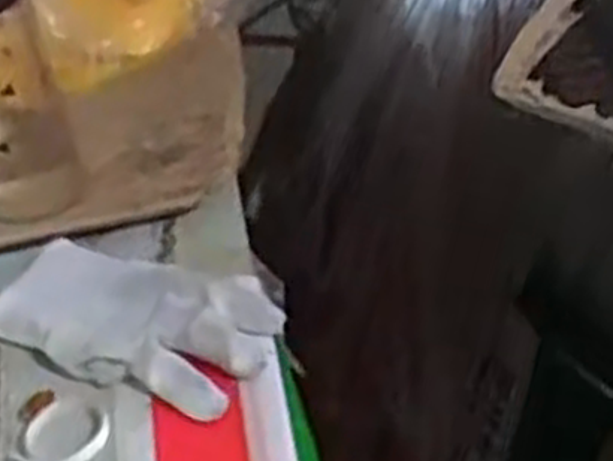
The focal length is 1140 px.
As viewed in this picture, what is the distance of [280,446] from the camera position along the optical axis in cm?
58.4

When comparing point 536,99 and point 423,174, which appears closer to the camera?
point 536,99

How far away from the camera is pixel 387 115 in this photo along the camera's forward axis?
103.0 cm

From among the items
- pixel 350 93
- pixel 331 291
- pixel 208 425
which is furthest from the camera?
pixel 331 291

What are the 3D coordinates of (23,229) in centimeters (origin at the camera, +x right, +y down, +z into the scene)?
(-17.2, 0.0, 70.9)

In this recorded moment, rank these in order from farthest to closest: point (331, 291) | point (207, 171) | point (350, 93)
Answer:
point (331, 291)
point (350, 93)
point (207, 171)

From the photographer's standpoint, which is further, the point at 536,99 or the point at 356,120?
the point at 356,120

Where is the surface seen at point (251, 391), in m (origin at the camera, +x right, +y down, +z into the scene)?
(-0.029, 0.086, 0.609)

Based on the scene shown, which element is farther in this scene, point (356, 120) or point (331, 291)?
point (331, 291)

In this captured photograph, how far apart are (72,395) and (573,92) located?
0.34m

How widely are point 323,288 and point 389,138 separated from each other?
10.46 inches

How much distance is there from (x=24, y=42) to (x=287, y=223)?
1.865ft

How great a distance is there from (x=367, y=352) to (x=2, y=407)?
71.4 cm

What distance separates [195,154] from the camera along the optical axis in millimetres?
746

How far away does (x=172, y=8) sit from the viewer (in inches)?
32.17

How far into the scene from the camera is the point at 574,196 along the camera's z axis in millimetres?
1011

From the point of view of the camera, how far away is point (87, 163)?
2.430 ft

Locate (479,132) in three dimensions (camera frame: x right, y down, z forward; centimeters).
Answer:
(14.9, -8.4, 98.0)

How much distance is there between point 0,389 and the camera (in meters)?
0.64

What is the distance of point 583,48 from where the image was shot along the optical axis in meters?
0.72

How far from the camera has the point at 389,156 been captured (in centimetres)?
107.2

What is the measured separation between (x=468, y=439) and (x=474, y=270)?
0.694 ft

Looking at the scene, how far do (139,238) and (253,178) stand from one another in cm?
48.4
